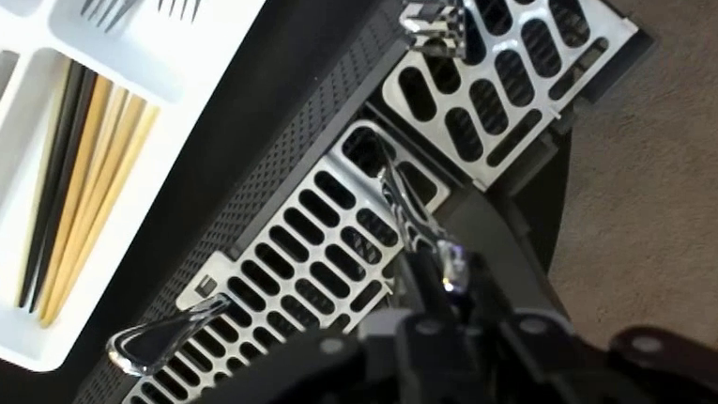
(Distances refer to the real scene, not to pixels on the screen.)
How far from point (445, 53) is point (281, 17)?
6.18 inches

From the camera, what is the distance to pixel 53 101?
430 mm

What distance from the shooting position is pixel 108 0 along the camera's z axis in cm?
40.0

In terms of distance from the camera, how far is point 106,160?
0.45m

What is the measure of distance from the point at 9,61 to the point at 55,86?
3.3cm

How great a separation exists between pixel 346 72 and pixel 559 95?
4.85 inches

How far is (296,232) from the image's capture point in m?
0.34

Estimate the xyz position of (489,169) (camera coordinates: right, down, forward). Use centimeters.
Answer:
(5.8, -1.4, 31.3)

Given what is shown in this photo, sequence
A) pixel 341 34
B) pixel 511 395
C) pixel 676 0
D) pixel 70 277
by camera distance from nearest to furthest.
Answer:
pixel 511 395 → pixel 341 34 → pixel 70 277 → pixel 676 0

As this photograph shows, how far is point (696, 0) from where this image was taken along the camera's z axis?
119.9 centimetres

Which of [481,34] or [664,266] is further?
[664,266]

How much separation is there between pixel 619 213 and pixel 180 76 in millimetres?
1132

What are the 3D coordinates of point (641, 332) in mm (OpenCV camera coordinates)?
(51, 24, 127)

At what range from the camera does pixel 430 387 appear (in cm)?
10.1

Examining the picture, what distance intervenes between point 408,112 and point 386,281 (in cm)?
8.2

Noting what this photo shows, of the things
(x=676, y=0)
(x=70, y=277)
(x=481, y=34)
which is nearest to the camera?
(x=481, y=34)

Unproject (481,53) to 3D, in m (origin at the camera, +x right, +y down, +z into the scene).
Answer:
(0.053, -0.064, 0.305)

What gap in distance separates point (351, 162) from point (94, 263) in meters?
0.24

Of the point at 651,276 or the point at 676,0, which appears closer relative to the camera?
the point at 676,0

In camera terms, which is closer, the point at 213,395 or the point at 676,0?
the point at 213,395

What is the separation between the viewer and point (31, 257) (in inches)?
18.58

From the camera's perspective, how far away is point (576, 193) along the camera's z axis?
133.8 cm

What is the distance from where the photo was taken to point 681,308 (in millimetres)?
1472
